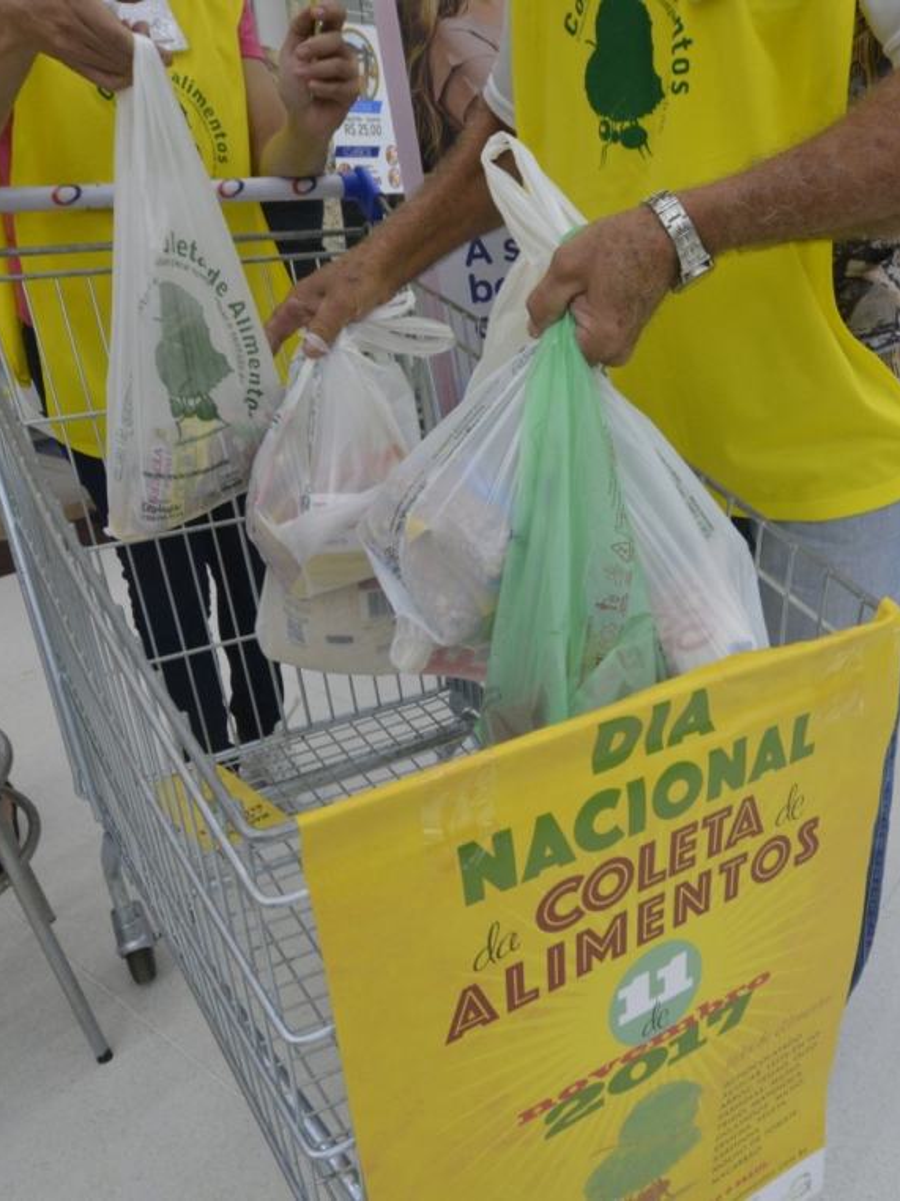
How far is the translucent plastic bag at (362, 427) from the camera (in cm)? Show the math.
Endpoints: (401, 295), (295, 596)
Physical size ≈ 33.2 cm
Size in the image = √((401 - 295)² + (596 - 295)²) = 319 px
Focal length ≈ 930 px
Distance = focal length × physical size / size in the image = 930 × 33.2 / 319 = 96.8 cm
